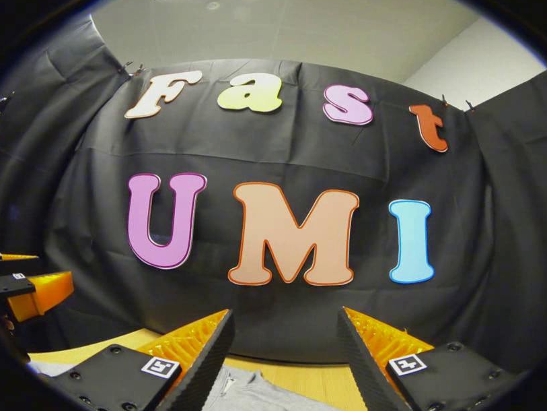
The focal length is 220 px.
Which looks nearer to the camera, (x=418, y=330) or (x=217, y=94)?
(x=418, y=330)

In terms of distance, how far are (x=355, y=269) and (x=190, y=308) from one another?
529mm

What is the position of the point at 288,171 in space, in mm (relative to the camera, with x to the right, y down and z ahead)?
(44, -118, 649)

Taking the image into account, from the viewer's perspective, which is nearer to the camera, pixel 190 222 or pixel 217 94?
pixel 190 222

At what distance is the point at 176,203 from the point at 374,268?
631mm

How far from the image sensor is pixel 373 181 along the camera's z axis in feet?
2.153

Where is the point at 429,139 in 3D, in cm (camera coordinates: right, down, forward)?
(66.2, -33.6, 71.2)

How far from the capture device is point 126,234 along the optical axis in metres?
0.583

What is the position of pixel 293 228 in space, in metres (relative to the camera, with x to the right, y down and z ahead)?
(0.055, 0.074, 0.602)

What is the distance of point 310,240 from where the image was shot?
0.595m

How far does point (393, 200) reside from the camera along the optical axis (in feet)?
2.117

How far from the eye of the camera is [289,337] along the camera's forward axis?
53.4 centimetres

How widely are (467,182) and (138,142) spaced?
1309 mm

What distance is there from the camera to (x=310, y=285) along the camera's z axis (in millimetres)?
566

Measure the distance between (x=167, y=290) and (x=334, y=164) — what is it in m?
0.704

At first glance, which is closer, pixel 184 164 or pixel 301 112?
pixel 184 164

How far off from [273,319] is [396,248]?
1.487ft

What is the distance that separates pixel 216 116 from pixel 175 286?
655 millimetres

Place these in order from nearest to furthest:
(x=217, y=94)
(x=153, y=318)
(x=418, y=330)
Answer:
1. (x=418, y=330)
2. (x=153, y=318)
3. (x=217, y=94)

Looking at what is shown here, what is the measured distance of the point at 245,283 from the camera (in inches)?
22.24

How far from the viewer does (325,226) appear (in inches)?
23.97

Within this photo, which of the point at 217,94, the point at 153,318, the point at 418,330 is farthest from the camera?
the point at 217,94

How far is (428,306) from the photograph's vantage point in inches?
19.93
